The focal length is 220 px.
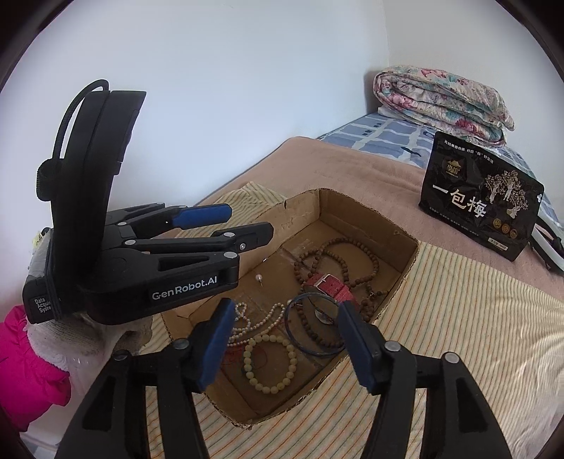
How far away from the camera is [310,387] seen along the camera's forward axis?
14.3 centimetres

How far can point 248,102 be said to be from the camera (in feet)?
1.386

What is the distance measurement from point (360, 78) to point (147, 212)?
1.058 meters

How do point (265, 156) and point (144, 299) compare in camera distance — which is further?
point (265, 156)

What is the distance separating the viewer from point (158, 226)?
5.98 inches

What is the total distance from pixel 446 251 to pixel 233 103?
498mm

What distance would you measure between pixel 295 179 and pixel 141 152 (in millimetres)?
314

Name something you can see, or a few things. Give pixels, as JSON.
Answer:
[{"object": "pale green bead bracelet", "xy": [270, 364]}, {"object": "thin blue bangle", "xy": [310, 330]}]

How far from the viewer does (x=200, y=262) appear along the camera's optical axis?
0.319ft

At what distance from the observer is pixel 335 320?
8.58 inches

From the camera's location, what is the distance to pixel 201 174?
424mm

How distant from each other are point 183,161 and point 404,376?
1.489 feet

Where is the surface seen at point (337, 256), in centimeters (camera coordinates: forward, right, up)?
(27.4, 6.9, -1.3)

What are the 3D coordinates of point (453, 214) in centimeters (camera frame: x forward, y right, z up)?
(28.9, 29.4, 5.5)

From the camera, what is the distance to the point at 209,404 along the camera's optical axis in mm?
176

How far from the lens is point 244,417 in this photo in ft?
0.445

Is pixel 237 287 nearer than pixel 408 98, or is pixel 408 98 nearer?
pixel 237 287
